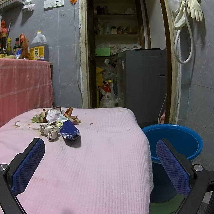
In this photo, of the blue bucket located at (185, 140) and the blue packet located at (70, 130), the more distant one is the blue bucket.
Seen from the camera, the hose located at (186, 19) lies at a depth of 64.6 cm.
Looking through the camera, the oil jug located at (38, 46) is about 75.3 cm away.
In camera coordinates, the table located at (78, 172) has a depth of 19.9 cm.
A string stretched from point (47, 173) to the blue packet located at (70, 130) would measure 13.1 cm.
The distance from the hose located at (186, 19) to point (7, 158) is 112.2 cm.
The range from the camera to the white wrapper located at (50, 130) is 28.0 cm.
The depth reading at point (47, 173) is 18.5 cm.
